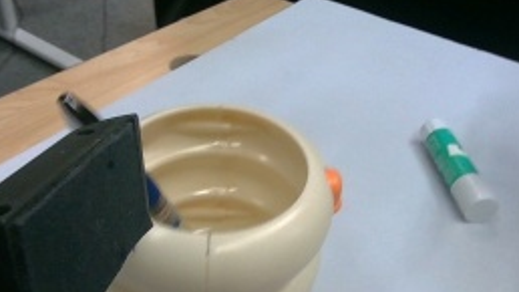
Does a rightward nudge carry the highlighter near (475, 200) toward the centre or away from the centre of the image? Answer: Away from the centre.
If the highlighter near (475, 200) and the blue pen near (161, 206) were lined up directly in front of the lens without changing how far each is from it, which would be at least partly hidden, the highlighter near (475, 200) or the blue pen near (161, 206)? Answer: The highlighter.
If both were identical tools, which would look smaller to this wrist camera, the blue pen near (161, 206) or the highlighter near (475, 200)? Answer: The highlighter.
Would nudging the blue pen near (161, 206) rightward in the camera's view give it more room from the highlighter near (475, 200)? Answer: No.
